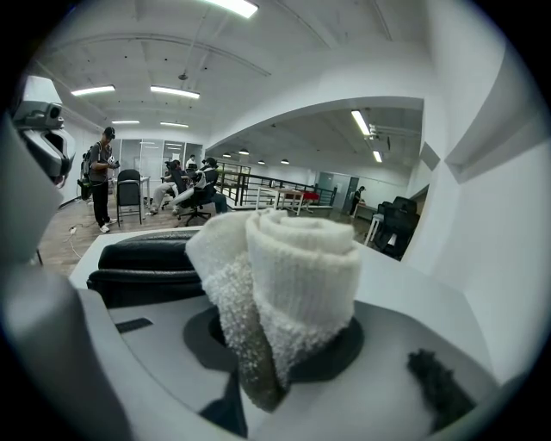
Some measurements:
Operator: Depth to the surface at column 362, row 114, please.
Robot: 7.0 feet.
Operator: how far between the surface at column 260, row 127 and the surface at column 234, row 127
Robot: 4.3 feet.
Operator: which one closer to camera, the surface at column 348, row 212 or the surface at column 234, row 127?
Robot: The surface at column 234, row 127.
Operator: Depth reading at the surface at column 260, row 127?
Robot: 8.5 feet.
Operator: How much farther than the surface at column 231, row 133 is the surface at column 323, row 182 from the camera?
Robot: 6.9 feet.
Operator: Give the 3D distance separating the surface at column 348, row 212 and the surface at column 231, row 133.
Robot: 18.6 feet.
